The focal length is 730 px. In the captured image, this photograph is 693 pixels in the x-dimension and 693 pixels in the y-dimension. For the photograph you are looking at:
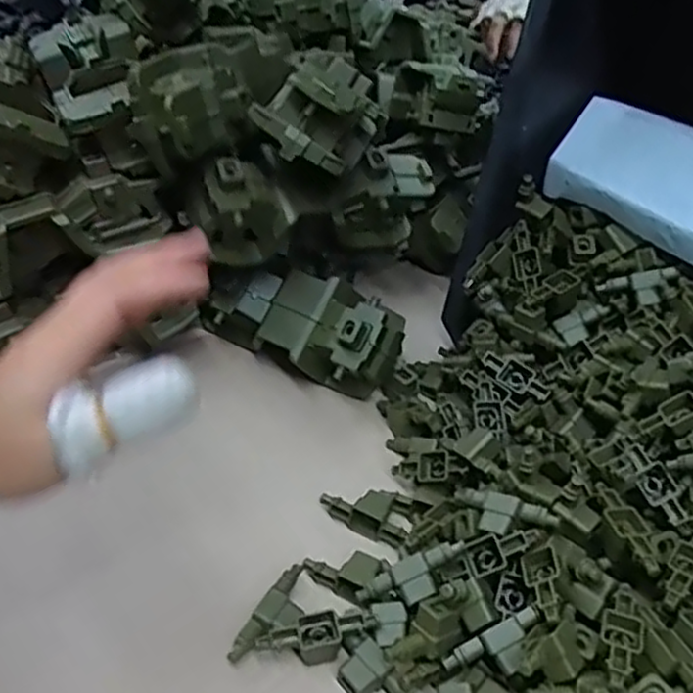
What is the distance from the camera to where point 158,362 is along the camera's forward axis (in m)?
0.306

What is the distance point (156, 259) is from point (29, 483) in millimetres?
114

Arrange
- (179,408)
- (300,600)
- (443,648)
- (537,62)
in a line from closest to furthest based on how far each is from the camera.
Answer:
(179,408) < (443,648) < (300,600) < (537,62)

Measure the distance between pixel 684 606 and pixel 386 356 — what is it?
259mm

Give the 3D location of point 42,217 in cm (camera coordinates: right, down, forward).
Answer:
(-21.0, -8.9, 50.6)

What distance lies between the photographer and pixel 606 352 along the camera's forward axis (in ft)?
1.698

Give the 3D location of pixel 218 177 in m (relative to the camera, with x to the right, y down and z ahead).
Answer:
(-0.089, -0.117, 0.508)

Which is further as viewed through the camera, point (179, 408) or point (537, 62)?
point (537, 62)

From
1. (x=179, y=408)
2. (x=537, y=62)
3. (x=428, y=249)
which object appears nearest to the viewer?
(x=179, y=408)

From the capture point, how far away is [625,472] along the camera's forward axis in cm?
43.2

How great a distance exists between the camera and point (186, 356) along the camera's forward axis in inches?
24.81

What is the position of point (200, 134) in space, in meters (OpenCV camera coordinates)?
(-0.097, -0.141, 0.486)

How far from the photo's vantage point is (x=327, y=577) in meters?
0.449

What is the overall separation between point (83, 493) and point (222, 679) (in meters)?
0.155

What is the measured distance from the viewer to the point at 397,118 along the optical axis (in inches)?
25.55

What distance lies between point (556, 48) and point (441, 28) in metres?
0.297

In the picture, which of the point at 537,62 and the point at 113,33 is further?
the point at 113,33

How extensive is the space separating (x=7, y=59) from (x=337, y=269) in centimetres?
30.5

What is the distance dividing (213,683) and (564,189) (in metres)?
0.417

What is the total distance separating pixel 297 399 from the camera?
0.589m

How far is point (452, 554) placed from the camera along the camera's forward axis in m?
0.418

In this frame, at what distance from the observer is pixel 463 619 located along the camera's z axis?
15.83 inches

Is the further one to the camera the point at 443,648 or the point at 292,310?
the point at 292,310
